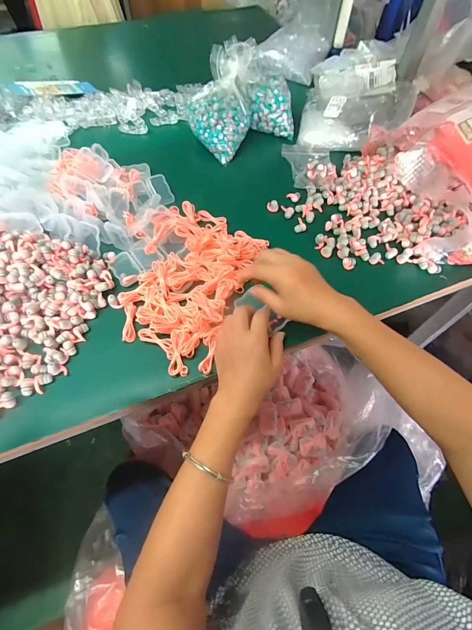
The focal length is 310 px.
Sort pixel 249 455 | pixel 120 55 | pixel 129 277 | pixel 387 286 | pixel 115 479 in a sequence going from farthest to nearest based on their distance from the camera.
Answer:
pixel 120 55 → pixel 249 455 → pixel 115 479 → pixel 387 286 → pixel 129 277

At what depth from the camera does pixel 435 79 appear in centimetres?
66.8

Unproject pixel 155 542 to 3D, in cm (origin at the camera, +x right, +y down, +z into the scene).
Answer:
(-7.3, 20.9, 28.7)

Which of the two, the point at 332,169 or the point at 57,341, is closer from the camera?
the point at 57,341

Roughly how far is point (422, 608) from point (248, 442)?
41.6 centimetres

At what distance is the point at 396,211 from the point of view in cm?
57.1

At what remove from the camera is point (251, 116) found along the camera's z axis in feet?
2.197

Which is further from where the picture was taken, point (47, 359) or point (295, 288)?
point (47, 359)

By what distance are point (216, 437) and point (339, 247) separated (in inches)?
13.92

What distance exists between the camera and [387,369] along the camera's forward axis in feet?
1.129

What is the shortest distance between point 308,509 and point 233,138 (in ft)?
2.486

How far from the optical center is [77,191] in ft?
1.721

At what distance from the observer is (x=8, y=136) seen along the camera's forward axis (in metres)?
0.584

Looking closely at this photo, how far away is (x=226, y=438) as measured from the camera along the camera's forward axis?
340mm

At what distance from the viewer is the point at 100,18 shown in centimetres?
155.3

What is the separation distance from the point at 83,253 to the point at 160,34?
190.8 cm

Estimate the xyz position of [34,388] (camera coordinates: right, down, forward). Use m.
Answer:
(-0.247, 0.090, 0.384)

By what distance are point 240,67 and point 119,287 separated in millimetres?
501

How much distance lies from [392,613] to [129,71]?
245.3 cm

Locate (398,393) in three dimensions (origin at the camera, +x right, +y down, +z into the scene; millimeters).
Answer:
(178, 86, 345)

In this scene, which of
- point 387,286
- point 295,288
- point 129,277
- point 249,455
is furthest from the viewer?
point 249,455

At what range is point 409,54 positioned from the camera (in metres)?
0.653

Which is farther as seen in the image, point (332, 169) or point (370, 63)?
point (370, 63)
